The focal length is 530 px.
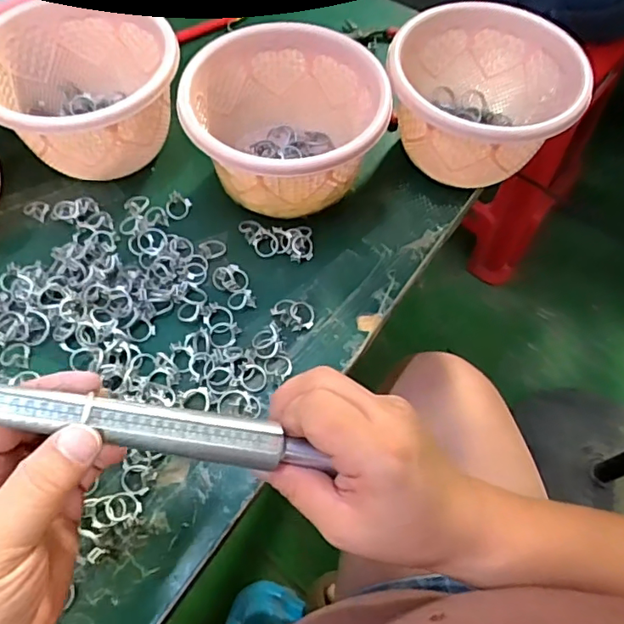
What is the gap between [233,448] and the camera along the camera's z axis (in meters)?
0.24

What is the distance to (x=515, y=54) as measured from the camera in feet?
1.46

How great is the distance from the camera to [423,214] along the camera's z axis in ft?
1.43

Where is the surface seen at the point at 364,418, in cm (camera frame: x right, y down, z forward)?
(2.4, 4.8, 23.8)

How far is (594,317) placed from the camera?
121.2 centimetres

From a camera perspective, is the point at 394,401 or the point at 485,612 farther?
the point at 394,401

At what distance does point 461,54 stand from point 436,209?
139mm

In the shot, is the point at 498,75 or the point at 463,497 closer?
the point at 463,497

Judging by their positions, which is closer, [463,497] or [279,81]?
[463,497]

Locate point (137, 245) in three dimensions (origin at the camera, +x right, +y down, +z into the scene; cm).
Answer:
(-13.5, -5.1, 41.1)

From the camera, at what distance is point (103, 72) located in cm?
47.1

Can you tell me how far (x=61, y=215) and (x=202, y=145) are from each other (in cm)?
14.0

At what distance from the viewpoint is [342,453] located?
0.760 feet

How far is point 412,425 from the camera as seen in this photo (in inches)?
9.72

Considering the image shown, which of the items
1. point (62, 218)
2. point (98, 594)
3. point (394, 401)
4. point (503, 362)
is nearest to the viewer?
point (394, 401)

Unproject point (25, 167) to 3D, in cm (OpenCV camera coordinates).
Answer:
(-23.7, -11.9, 44.1)

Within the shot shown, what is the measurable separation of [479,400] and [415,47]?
1.000 ft

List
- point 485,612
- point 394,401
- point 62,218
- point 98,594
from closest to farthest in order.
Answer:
point 485,612 < point 394,401 < point 98,594 < point 62,218

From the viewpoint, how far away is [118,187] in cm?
44.9

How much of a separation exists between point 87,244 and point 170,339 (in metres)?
0.10

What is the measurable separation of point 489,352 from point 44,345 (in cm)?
102.2

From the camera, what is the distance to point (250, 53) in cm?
42.1

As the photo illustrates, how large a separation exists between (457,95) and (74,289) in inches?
14.39
